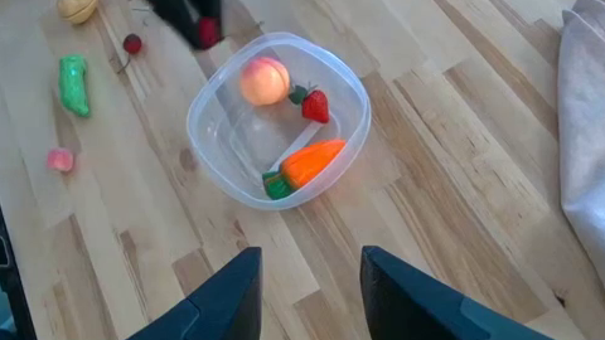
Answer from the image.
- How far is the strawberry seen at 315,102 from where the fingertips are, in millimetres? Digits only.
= 343
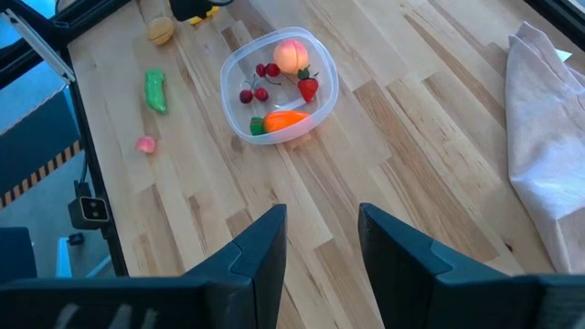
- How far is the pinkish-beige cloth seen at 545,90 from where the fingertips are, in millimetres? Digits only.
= 423
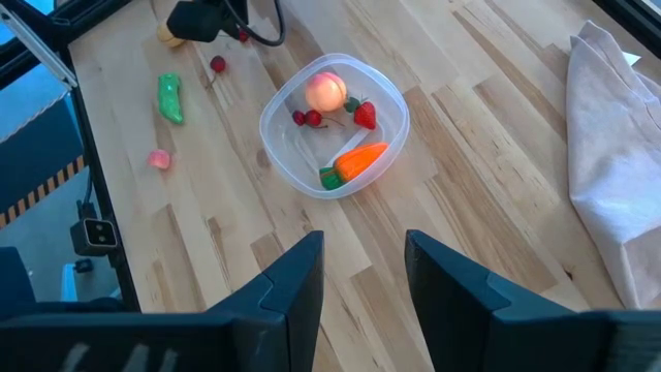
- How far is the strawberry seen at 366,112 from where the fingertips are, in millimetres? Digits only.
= 338
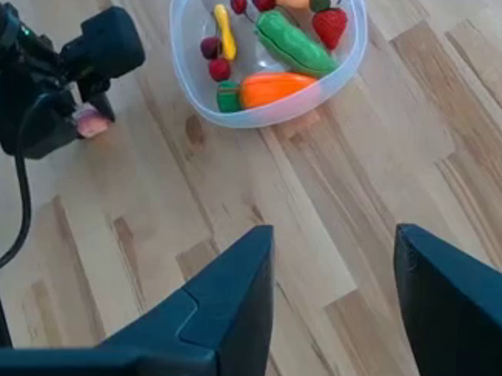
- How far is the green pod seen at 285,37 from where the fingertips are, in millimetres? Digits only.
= 358
